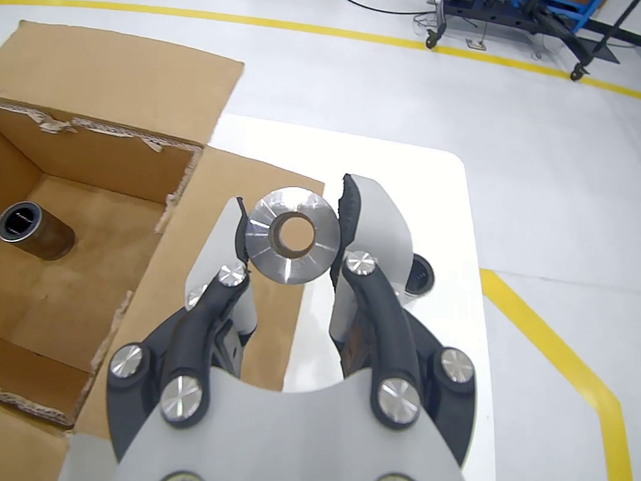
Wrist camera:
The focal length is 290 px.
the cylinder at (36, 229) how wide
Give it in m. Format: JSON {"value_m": 0.052}
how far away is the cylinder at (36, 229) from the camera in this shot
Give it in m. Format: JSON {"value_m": 0.309}
